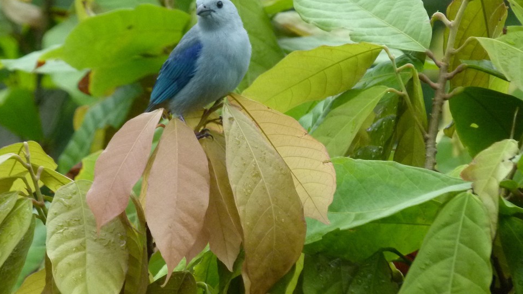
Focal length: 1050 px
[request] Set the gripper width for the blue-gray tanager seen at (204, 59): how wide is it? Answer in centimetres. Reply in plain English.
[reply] Width-wise, the blue-gray tanager seen at (204, 59) comes in at 6.9cm.
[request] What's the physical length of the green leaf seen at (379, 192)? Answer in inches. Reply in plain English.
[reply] The overall length of the green leaf seen at (379, 192) works out to 4.9in.
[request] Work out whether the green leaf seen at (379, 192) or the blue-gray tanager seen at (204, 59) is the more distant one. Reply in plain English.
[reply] Measured from the camera, the farther of the green leaf seen at (379, 192) and the blue-gray tanager seen at (204, 59) is the blue-gray tanager.
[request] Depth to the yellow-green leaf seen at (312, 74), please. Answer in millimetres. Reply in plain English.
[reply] The z-distance from the camera to the yellow-green leaf seen at (312, 74) is 892mm.
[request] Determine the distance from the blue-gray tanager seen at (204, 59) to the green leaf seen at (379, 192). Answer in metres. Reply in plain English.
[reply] The real-world distance between the blue-gray tanager seen at (204, 59) and the green leaf seen at (379, 192) is approximately 0.260m.
